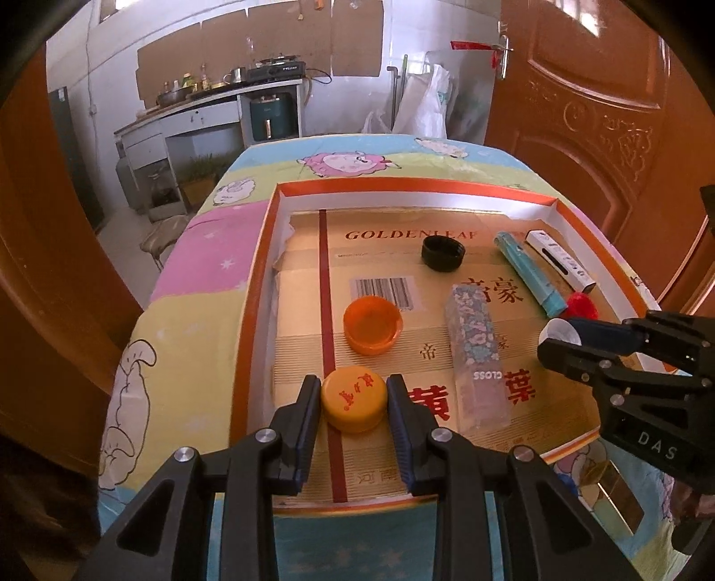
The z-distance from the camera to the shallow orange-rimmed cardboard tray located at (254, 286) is 5 inches.
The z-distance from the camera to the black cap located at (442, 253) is 7 inches.
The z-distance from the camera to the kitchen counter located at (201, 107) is 39 inches.
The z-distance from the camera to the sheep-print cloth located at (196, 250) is 8 inches.
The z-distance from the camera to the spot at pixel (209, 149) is 56 inches.
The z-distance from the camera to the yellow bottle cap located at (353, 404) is 4 inches.
